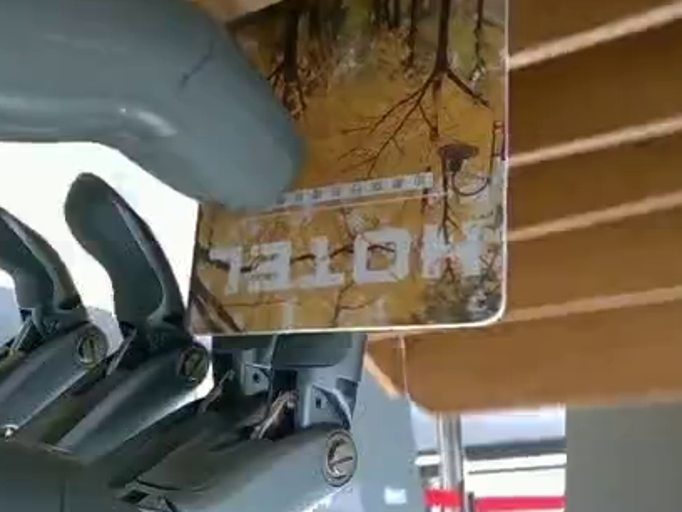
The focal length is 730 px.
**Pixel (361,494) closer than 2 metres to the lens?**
yes

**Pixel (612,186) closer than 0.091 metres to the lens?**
no

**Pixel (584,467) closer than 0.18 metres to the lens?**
no

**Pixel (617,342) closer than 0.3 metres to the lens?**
yes

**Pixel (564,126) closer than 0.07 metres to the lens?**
no

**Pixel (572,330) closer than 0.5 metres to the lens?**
yes

